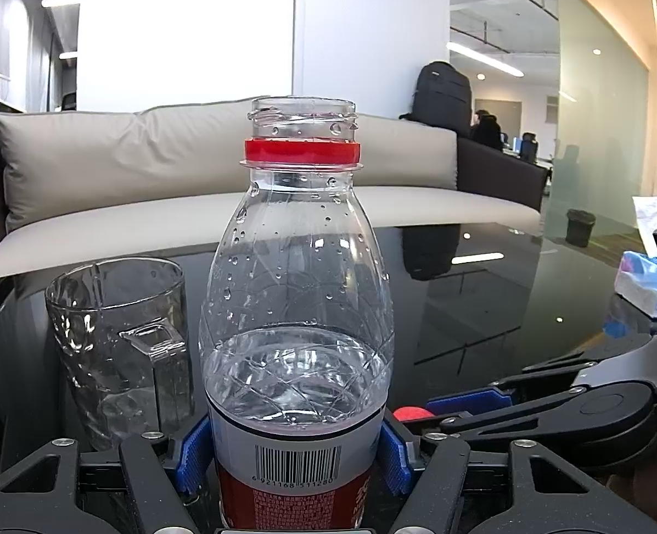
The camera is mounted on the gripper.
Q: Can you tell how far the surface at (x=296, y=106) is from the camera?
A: ~0.103 m
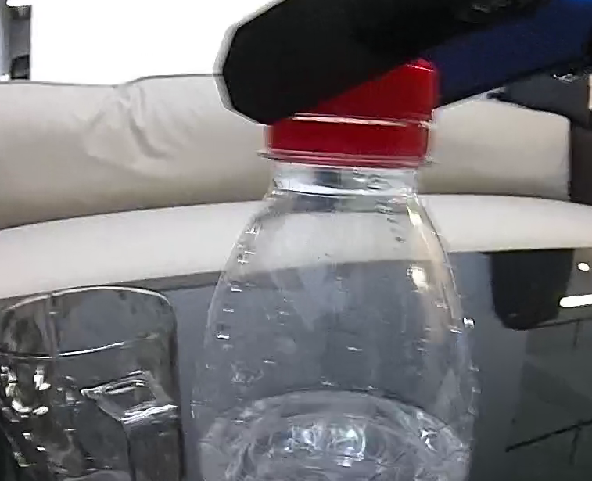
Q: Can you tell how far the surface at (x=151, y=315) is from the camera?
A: ~0.227 m
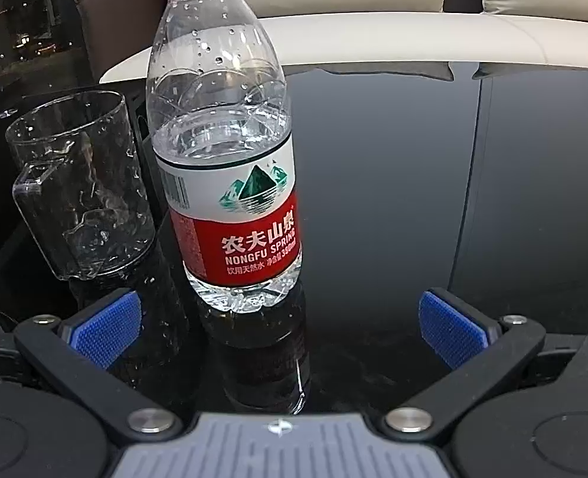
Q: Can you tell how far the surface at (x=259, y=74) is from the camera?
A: ~0.185 m
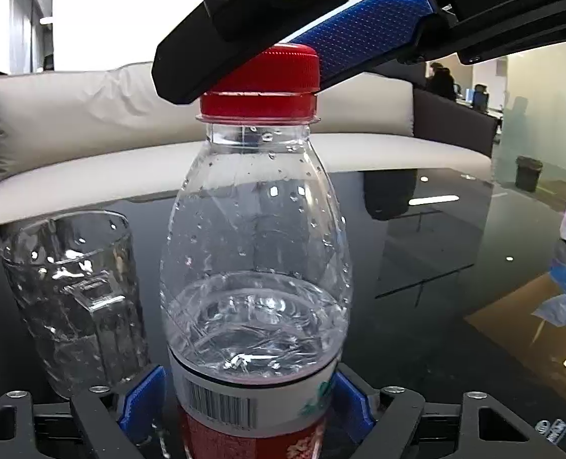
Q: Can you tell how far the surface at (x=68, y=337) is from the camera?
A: ~0.158 m
